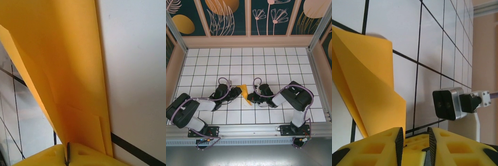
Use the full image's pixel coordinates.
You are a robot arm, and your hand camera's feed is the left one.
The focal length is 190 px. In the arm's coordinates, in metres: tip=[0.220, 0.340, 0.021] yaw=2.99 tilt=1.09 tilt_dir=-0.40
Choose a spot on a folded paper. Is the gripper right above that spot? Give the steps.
Folded paper: at (54, 54)
Where the gripper would land: (85, 148)
Offset right in the image ≈ -0.009 m
Offset up in the image ≈ 0.049 m
Image right, in the arm's axes = (cos(yaw), sin(yaw)) = (cos(2.99), sin(2.99)) = (-0.989, 0.151)
Image up, in the arm's axes = (-sin(yaw), cos(yaw)) = (-0.151, -0.989)
Move = offset right × image right + offset up × image up = -0.009 × (-0.989, 0.151) + 0.049 × (-0.151, -0.989) = (0.002, -0.050) m
Goal = tip + move = (0.220, 0.340) + (0.002, -0.050) = (0.222, 0.290) m
Distance to move = √(0.002² + (-0.050)²) = 0.050 m
Lined up (within 0.02 m)? 0.050 ≥ 0.02, so no
